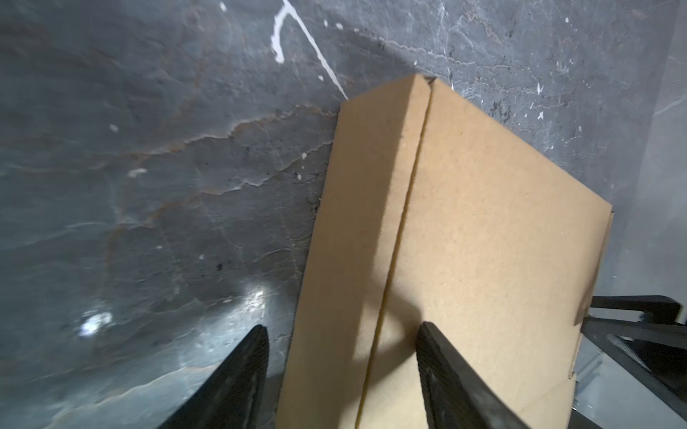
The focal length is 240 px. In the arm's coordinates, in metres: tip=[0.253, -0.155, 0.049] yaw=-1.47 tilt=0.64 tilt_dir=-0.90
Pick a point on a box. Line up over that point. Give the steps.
Box: pixel (459, 236)
Going straight down, the gripper lands at: (343, 340)
Gap right in the image ≈ 0.051 m
Gap up in the image ≈ 0.035 m
Image right, in the arm's axes = (cos(yaw), sin(yaw)) = (cos(-1.47), sin(-1.47)) = (0.101, -0.995)
Image up, in the arm's axes = (-sin(yaw), cos(yaw)) = (0.995, 0.101)
Move = gap right · image right + gap up · image up = 0.051 · (0.101, -0.995) + 0.035 · (0.995, 0.101) = (0.040, -0.047) m
New position = tip + move = (0.253, -0.155) + (0.040, -0.047) = (0.293, -0.202) m
Length of the move = √(0.040² + (-0.047)²) = 0.062 m
Lined up already (within 0.02 m)? 0.062 ≥ 0.02, so no
